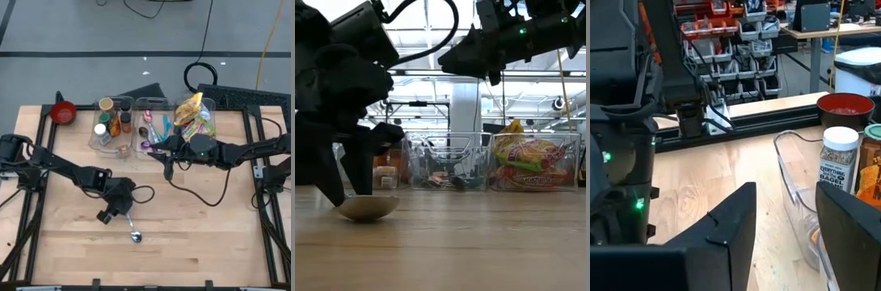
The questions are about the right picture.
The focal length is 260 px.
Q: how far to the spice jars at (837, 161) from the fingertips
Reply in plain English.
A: Around 9.9 inches, I'd say.
